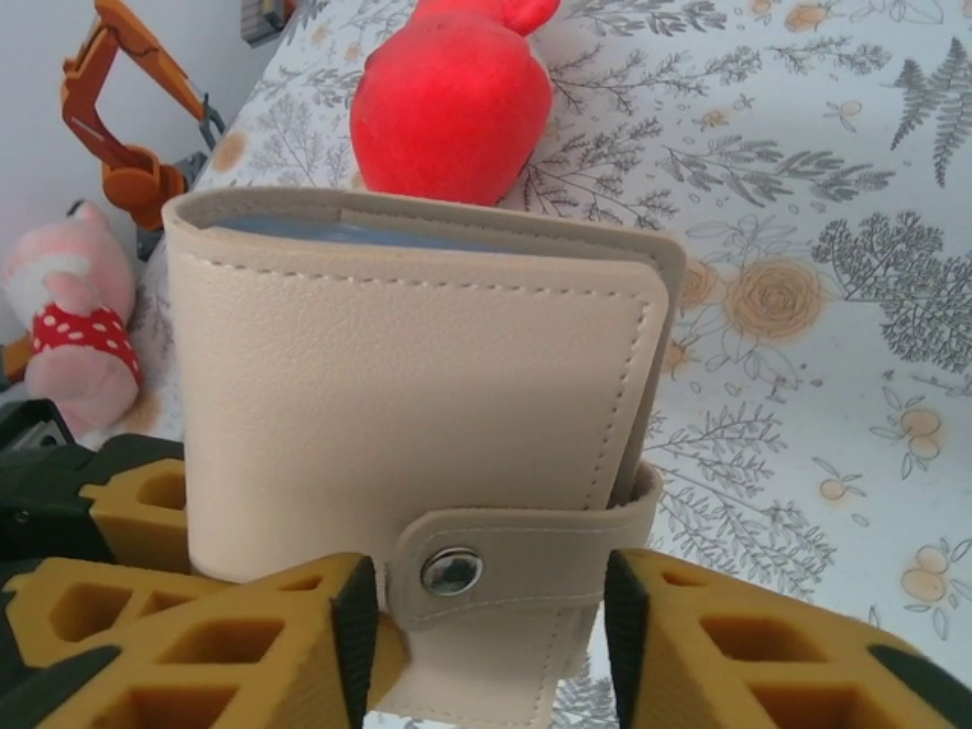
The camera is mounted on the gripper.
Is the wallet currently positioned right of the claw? no
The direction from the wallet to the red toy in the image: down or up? up
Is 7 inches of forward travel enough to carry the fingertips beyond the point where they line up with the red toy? no
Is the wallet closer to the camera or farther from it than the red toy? closer
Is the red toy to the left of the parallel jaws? yes
